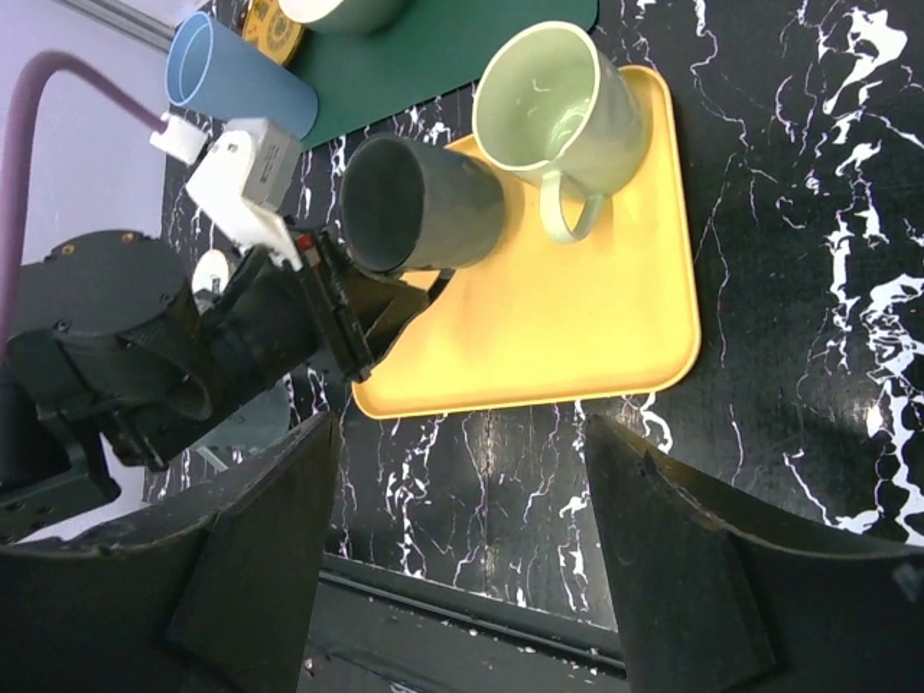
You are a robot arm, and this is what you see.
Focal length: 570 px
<question>Relative to the point where the closed fingertips meet, find the position of the dark grey mug along the camera axes x right, y down, z forward. Give the answer in cm.</question>
<answer>(-1.1, -10.4, 21.4)</answer>
